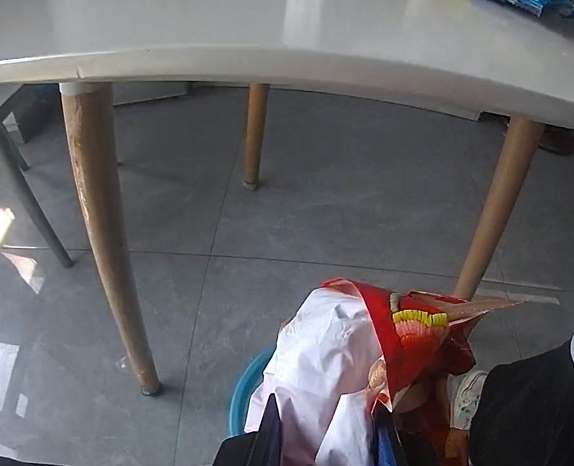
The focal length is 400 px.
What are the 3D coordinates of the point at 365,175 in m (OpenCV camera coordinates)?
(0.239, -0.185, 1.204)

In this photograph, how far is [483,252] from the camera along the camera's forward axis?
2.006ft

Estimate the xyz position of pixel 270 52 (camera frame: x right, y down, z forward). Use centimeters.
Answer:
(-0.5, -5.1, 10.3)

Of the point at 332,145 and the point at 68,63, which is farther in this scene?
the point at 332,145

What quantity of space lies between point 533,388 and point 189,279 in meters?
0.76

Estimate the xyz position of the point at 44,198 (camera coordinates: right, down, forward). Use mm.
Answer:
(-798, -153, 1124)

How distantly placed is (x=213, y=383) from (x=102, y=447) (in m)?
0.28

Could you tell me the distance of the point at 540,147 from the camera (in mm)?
1462

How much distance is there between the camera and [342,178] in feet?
3.88

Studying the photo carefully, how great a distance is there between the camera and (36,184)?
1.17 meters

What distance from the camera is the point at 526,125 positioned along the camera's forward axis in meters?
0.43

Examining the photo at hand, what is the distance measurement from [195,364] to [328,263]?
0.40m

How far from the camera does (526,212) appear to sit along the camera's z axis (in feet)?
3.79

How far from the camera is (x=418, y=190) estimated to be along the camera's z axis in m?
1.17

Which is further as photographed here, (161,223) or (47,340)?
(161,223)

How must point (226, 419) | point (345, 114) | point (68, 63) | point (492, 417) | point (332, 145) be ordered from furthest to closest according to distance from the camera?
point (345, 114), point (332, 145), point (226, 419), point (492, 417), point (68, 63)

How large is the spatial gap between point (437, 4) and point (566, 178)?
1.61 m

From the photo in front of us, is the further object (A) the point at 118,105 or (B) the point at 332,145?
(A) the point at 118,105

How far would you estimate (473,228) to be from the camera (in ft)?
3.54

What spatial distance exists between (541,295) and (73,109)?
1.13 m

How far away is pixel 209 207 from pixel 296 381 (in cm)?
100.9

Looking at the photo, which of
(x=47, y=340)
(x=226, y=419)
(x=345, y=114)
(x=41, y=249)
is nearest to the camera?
(x=226, y=419)

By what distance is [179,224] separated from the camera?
1.04 meters
